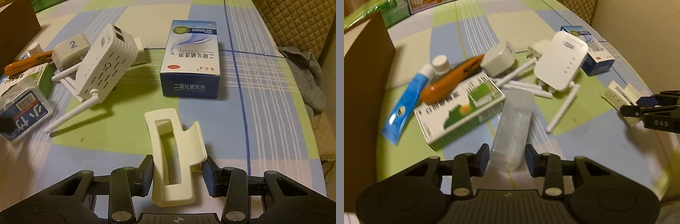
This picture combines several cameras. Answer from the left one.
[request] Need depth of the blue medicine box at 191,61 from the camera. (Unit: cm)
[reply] 21.1 centimeters
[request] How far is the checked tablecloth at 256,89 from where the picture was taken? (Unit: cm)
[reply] 23.8 centimeters
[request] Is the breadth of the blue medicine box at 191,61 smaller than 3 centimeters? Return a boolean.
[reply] false
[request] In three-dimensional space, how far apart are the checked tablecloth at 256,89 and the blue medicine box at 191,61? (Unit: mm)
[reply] 95 millimeters
